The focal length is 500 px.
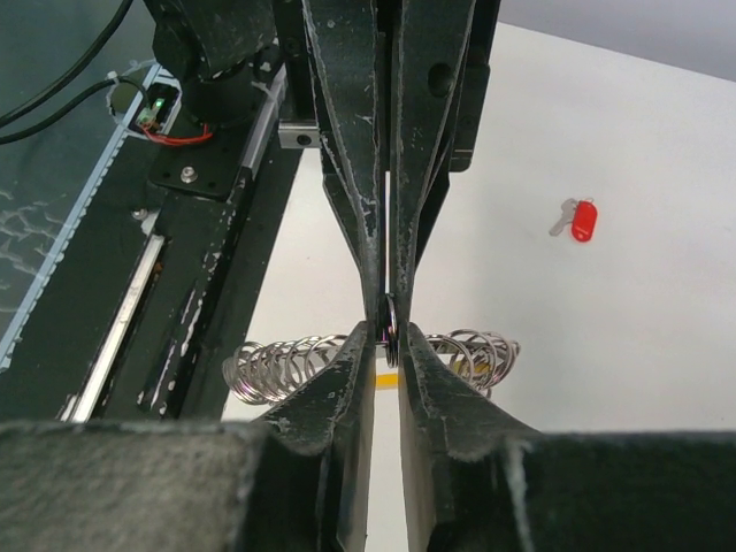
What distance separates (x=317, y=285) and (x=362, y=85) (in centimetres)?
28.7

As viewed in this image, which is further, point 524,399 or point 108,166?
point 108,166

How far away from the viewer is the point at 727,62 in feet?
2.150

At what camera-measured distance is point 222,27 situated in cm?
36.5

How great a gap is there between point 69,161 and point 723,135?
0.696 meters

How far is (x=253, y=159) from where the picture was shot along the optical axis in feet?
1.523

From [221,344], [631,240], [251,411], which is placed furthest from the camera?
[631,240]

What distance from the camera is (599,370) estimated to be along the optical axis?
415 millimetres

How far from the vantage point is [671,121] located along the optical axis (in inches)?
22.06

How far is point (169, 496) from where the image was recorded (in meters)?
0.031

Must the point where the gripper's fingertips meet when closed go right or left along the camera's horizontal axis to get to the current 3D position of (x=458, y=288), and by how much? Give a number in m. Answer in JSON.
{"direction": "right", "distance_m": 0.075}

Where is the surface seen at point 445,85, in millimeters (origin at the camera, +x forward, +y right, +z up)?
(144, 23, 56)

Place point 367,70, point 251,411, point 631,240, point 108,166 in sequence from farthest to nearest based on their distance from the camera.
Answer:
point 631,240 → point 108,166 → point 251,411 → point 367,70

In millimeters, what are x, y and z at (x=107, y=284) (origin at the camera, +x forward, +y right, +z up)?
(397, -204, -7)

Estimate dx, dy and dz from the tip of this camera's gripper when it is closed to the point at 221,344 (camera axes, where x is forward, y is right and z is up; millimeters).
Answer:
(246, -120, -37)

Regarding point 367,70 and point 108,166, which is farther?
point 108,166

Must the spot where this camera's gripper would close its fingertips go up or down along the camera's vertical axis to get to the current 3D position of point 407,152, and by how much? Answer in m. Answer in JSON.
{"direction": "up", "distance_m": 0.054}

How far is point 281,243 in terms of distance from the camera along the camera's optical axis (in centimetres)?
43.5

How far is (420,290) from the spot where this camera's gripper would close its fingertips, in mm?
284

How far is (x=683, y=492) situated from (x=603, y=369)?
433mm

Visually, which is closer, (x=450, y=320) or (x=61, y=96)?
(x=450, y=320)

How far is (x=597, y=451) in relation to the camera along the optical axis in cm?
3.2

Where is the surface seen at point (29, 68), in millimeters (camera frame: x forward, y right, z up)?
(481, -320, 197)

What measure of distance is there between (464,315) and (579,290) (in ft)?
0.384

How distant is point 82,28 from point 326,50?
49.8cm

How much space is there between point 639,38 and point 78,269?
0.723m

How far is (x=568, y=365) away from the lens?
1.359 ft
